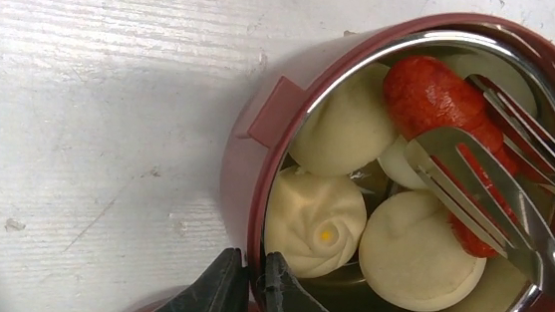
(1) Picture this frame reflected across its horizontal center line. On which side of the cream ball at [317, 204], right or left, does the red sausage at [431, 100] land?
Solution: right
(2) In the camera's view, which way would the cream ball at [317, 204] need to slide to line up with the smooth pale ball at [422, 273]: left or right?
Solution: right
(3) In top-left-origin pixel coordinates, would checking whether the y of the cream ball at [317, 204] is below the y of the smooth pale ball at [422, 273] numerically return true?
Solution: yes
